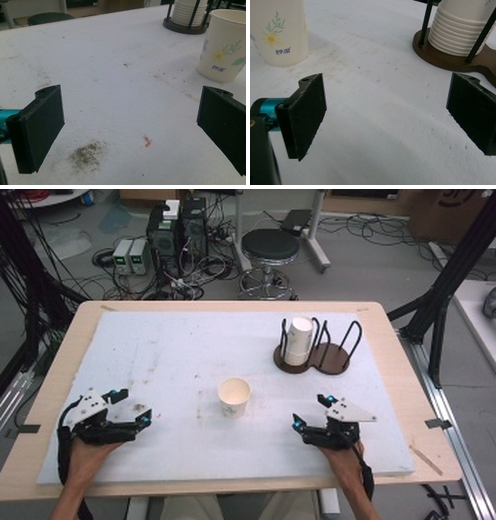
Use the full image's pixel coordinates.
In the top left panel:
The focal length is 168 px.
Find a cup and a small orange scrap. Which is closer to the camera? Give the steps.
Cup: at (233, 44), depth ≈ 20.0 cm
Small orange scrap: at (147, 141), depth ≈ 15.3 cm
Comparison: 15.3 < 20.0
Closer: small orange scrap
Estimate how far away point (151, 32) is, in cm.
38.3
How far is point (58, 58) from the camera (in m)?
0.265
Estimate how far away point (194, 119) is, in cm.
17.7
